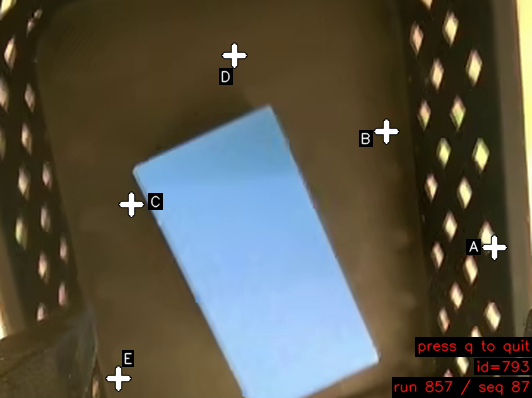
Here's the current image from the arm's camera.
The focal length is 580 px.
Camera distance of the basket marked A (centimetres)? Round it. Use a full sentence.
The estimated depth of the basket marked A from the camera is 16 cm.

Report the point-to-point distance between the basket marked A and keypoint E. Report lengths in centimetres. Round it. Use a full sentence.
Going straight from the basket marked A to keypoint E covers 13 cm.

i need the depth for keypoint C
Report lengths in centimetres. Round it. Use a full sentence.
Keypoint C sits 19 cm from the camera.

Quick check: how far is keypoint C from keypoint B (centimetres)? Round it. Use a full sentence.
The direct distance between keypoint C and keypoint B works out to 9 cm.

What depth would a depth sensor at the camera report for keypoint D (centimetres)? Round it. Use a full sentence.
Keypoint D has a depth from the camera of 19 cm.

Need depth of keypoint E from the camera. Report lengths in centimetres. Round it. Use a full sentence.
From the viewpoint of this photo, keypoint E is 20 cm away.

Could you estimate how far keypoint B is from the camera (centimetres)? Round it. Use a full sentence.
Looking through the camera, keypoint B is about 20 cm away.

